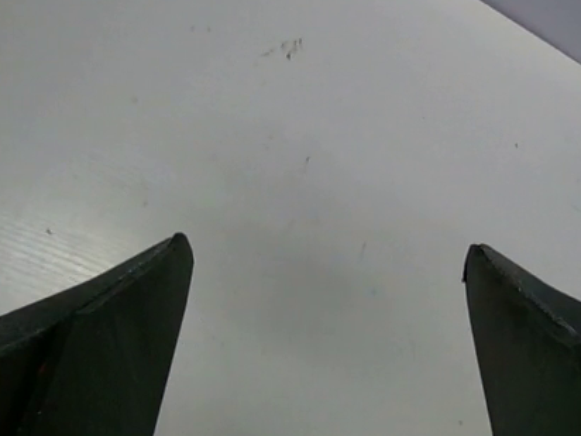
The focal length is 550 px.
> Which one is closer to the lens, the spot at pixel column 76, row 250 or the spot at pixel column 110, row 395, in this image?
The spot at pixel column 110, row 395 is in front.
> Is the spot at pixel column 212, row 203 at less than 30 inches from the camera?
yes
> Depth to the spot at pixel column 413, row 329, please. Use inches. No need to be exact.
I'd estimate 18 inches.
> In three-dimensional space, how far apart are the spot at pixel column 277, row 330 and the spot at pixel column 212, row 203 (inches)? No need to be exact.
Around 4 inches.
> With the spot at pixel column 528, row 278 as zero, what's the depth of the spot at pixel column 277, row 330 (inches)? No need to be exact.
The spot at pixel column 277, row 330 sits 12 inches further back.
> What's the camera's distance to the spot at pixel column 363, row 359 (inches)? No need to be exact.
17 inches or so.
